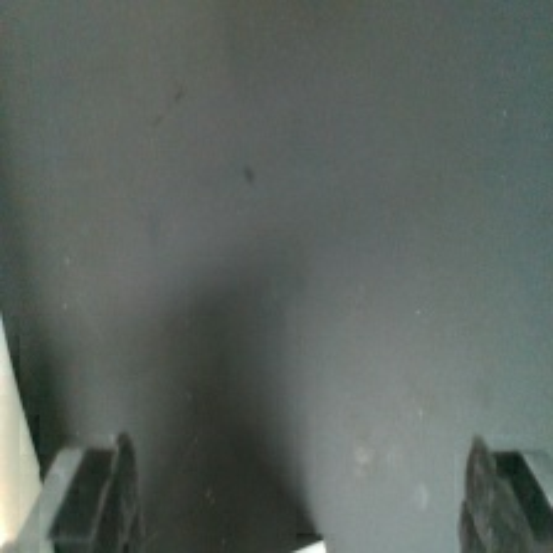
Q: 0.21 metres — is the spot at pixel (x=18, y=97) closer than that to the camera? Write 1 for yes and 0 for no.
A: 1
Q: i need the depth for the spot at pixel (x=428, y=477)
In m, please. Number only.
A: 0.186
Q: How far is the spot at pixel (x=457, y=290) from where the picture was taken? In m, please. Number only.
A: 0.173
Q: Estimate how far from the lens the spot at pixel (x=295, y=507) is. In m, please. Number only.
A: 0.181
